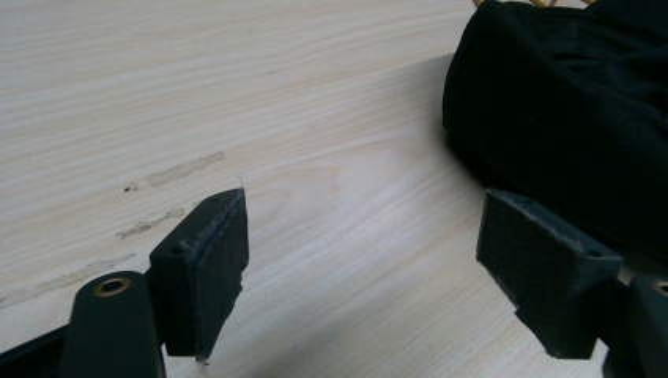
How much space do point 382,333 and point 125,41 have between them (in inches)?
9.92

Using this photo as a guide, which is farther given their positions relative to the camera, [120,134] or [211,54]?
[211,54]

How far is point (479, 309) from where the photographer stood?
154mm

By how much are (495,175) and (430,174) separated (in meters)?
0.042

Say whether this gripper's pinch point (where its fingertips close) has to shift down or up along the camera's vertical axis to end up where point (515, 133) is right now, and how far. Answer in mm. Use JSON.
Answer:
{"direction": "up", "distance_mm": 36}

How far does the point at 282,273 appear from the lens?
6.02 inches

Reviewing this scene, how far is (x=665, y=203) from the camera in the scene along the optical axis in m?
0.138

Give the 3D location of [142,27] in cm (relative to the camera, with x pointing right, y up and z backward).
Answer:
(-14.1, 11.9, -25.0)

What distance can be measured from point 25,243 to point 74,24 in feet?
0.581

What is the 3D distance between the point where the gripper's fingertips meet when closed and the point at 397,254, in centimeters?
6.1

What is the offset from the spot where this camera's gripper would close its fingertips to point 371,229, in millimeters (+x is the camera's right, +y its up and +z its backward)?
(9, -13, -59)

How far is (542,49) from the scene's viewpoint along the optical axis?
16.1cm

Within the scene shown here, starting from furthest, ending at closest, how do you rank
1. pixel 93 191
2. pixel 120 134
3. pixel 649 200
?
pixel 120 134, pixel 93 191, pixel 649 200

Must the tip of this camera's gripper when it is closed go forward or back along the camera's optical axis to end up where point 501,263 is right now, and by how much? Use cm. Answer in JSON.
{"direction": "back", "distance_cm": 2.4}

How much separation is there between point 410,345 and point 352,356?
0.025 m

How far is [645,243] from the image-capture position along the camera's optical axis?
0.493ft

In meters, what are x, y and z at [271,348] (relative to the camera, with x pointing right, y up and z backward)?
(-0.025, -0.063, -0.134)

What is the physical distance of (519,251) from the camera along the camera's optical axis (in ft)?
0.274

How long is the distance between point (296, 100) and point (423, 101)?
0.088m

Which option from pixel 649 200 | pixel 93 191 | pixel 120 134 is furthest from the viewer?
pixel 120 134

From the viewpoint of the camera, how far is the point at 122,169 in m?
0.175

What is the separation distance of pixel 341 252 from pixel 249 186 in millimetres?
59

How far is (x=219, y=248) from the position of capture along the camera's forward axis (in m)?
0.080

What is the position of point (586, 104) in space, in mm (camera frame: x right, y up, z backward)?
(110, 37, -148)

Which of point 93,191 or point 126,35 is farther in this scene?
point 126,35

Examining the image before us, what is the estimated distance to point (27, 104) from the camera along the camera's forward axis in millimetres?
193
